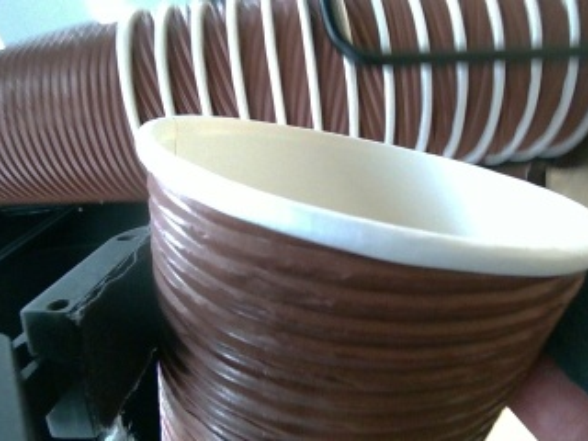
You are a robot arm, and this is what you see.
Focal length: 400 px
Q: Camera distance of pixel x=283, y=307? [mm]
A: approximately 53 millimetres
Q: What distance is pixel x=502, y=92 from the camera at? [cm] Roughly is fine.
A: approximately 15 centimetres
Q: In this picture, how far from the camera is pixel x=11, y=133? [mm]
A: approximately 168 millimetres
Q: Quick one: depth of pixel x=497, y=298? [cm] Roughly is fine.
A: approximately 5 centimetres
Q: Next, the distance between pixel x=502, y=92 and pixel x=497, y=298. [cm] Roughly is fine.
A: approximately 13 centimetres
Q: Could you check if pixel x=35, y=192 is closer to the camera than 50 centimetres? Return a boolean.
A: true
